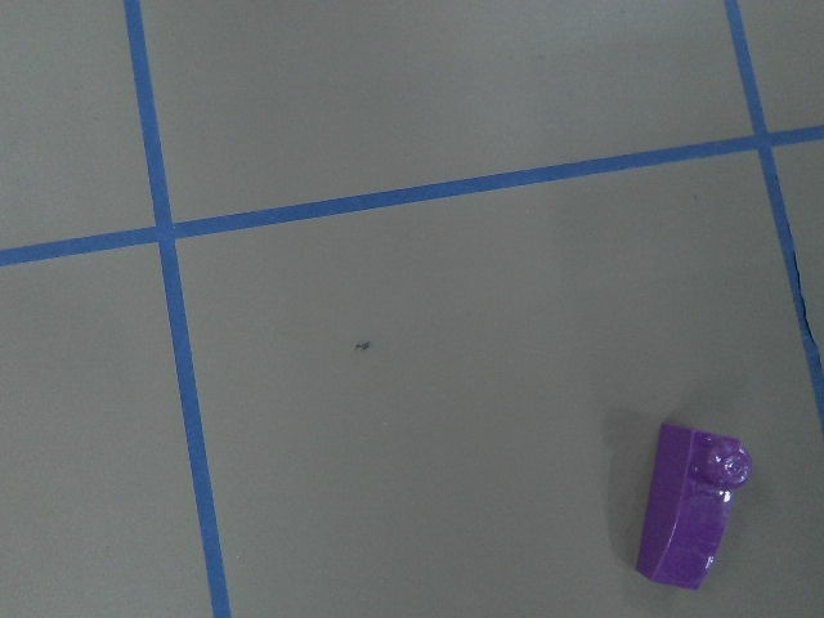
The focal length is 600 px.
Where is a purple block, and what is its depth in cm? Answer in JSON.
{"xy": [694, 506], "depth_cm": 34.5}
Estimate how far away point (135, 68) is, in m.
0.38
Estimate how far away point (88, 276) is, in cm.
36.4
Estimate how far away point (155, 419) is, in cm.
36.0
